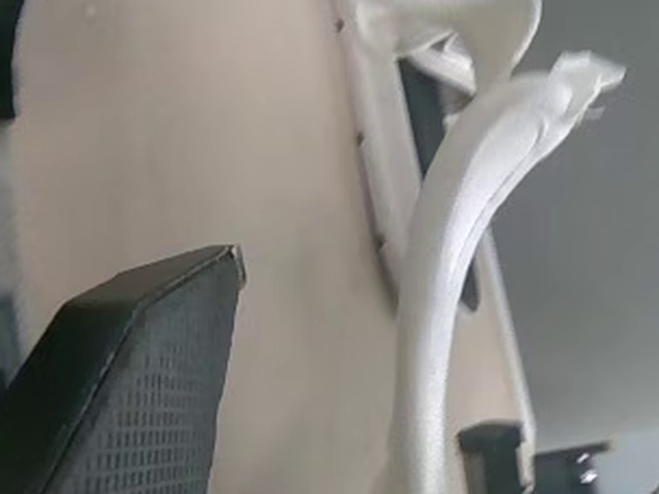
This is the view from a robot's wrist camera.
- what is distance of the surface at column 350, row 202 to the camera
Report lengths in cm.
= 34.0
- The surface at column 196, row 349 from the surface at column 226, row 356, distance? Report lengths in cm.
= 1.0
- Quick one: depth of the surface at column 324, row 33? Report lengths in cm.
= 35.6
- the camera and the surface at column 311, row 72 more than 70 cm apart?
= no
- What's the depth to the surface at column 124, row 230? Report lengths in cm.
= 18.0
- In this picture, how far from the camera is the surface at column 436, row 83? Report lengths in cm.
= 41.7
